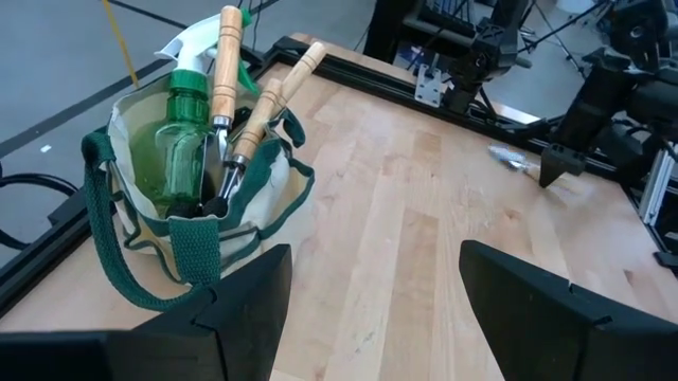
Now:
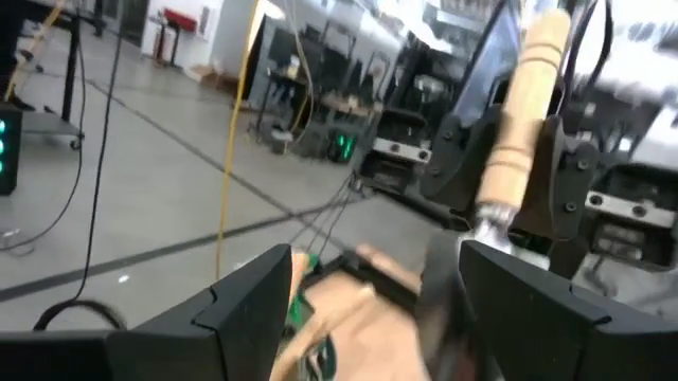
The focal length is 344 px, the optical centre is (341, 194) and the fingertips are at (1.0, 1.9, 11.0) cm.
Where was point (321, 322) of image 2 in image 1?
[274, 93]
